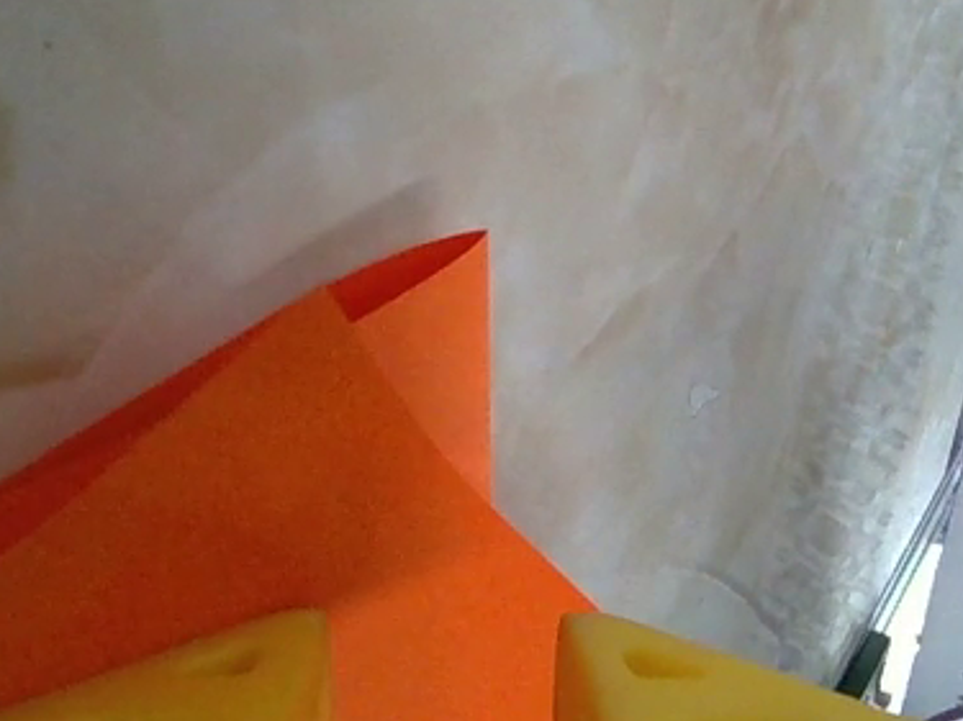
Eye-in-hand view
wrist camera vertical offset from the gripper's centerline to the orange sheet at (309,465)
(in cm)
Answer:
up by 2.0
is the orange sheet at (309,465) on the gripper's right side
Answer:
no
